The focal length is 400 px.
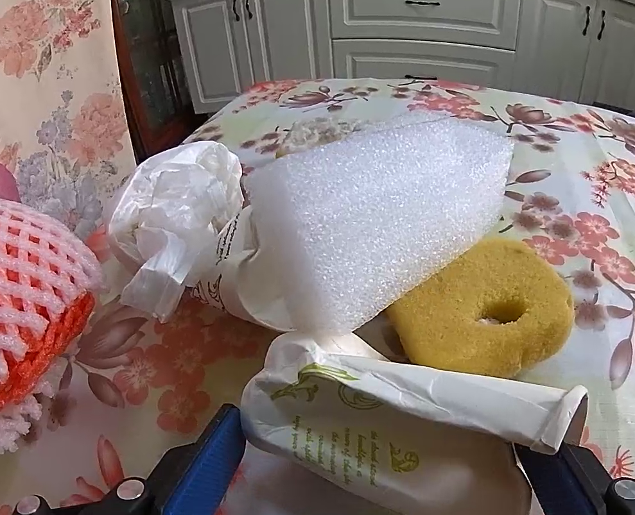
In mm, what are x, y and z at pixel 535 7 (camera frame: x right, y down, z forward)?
(738, -967, 1089)

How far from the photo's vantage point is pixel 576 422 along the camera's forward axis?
0.255 ft

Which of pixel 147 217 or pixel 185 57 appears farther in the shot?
pixel 185 57

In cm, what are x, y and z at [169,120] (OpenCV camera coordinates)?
(-83.1, -76.5, 200.4)

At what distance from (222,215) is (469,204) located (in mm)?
93

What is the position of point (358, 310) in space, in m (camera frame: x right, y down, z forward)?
(0.012, 0.015, 0.115)

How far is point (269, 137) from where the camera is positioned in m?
0.32

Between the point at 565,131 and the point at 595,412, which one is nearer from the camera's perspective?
the point at 595,412

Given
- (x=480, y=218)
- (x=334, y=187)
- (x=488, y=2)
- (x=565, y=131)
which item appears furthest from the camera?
(x=488, y=2)

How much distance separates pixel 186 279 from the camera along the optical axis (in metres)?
0.12

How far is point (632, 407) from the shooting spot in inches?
4.48

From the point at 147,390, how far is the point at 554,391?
16.0 cm

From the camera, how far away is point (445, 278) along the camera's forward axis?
0.448 ft

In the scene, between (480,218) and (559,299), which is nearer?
(559,299)

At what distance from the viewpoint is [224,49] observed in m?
1.61

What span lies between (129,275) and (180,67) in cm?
213.9

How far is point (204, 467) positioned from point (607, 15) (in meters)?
1.70

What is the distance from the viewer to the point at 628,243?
0.18 metres

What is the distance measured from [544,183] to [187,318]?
23.4 cm

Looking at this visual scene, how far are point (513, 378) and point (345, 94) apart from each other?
329mm

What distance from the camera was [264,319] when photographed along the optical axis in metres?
0.13

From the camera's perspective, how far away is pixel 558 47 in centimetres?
115.2

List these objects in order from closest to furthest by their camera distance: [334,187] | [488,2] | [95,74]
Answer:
[334,187] → [95,74] → [488,2]
